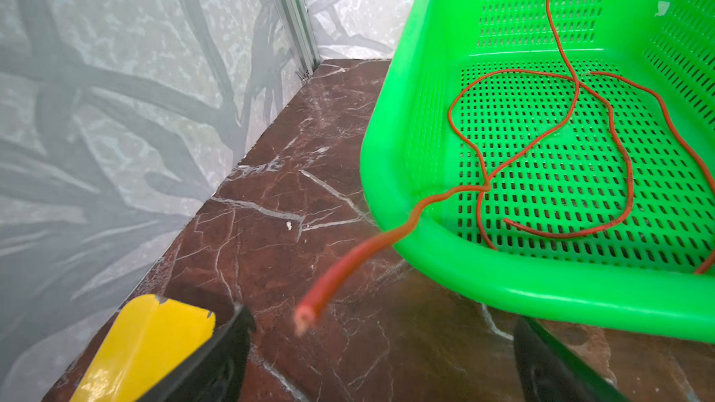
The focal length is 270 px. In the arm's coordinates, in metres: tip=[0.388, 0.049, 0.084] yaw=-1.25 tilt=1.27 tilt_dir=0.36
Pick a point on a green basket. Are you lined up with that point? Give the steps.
Green basket: pixel (658, 9)
Where the gripper would land if lowered straight down: (396, 385)
Error right in the image ≈ 0.290 m
Error up in the image ≈ 0.273 m
Image right, in the arm's axes = (cos(yaw), sin(yaw)) = (cos(-1.25), sin(-1.25)) = (0.315, -0.949)
Image up, in the arm's axes = (-sin(yaw), cos(yaw)) = (0.949, 0.315)
Move = error right × image right + error up × image up = 0.290 × (0.315, -0.949) + 0.273 × (0.949, 0.315) = (0.350, -0.189) m
Target = tip + move = (0.388, 0.049) + (0.350, -0.189) = (0.738, -0.140) m
Distance to move = √(0.350² + (-0.189)²) = 0.398 m
Lined up (within 0.02 m)? 0.398 ≥ 0.02, so no
